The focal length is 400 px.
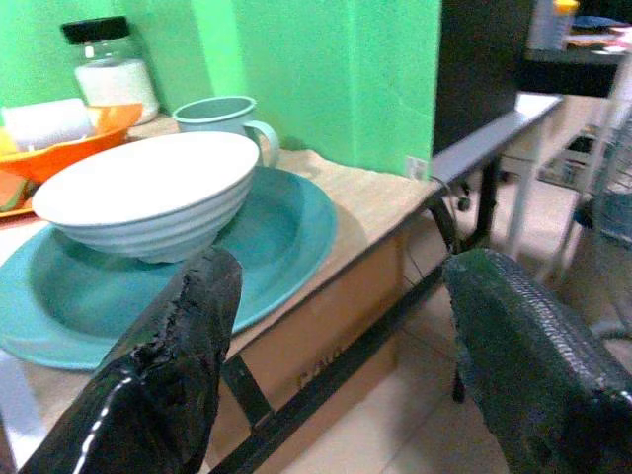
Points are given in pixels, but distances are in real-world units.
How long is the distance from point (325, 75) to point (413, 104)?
0.325 ft

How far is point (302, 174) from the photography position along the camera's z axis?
16.33 inches

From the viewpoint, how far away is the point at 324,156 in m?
0.437

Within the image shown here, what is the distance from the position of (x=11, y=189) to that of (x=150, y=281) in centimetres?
29.3

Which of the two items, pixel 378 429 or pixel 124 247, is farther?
pixel 378 429

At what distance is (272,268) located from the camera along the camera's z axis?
27.9 cm

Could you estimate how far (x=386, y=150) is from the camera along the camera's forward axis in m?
0.378

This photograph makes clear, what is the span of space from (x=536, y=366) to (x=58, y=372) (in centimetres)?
25.7

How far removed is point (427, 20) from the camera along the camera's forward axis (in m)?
0.298

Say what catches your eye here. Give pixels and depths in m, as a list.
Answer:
- plate (285,237): 0.307 m

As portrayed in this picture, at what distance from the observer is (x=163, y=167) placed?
1.115 ft

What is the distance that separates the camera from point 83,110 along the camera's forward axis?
44.6cm

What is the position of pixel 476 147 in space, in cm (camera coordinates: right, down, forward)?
(17.9, -9.4, 44.4)

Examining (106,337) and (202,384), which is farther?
(106,337)

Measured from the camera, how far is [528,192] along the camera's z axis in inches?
29.50

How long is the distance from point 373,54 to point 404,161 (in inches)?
3.80

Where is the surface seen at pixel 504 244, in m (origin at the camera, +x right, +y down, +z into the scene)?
(0.380, 0.025, 0.803)

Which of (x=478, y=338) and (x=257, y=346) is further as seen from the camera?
(x=257, y=346)
